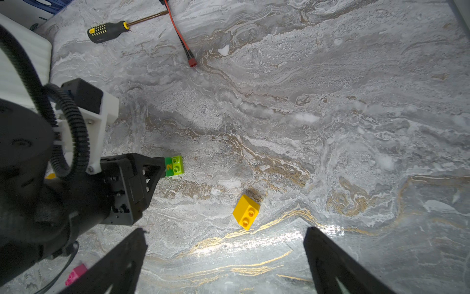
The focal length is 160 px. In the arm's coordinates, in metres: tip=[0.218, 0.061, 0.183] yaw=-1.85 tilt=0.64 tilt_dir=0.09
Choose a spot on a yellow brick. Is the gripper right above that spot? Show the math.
Yellow brick: pixel (246, 211)
Going straight down, the gripper lands at: (257, 192)
Offset right in the picture ≈ -0.015 m
Offset up in the picture ≈ -0.022 m
Picture right, in the arm's axes = (cos(yaw), sin(yaw)) = (cos(-1.85), sin(-1.85)) = (-0.276, -0.961)
Picture up, in the arm's axes = (-sin(yaw), cos(yaw)) = (0.961, -0.276)
Move = offset right * picture right + offset up * picture up = -0.015 * (-0.276, -0.961) + (-0.022) * (0.961, -0.276) = (-0.017, 0.020) m
New position = tip + move = (0.218, 0.061) + (-0.017, 0.020) = (0.201, 0.081) m
Length of the move = sqrt((-0.017)^2 + 0.020^2) = 0.026 m
Lined up (within 0.02 m)? 0.026 >= 0.02, so no
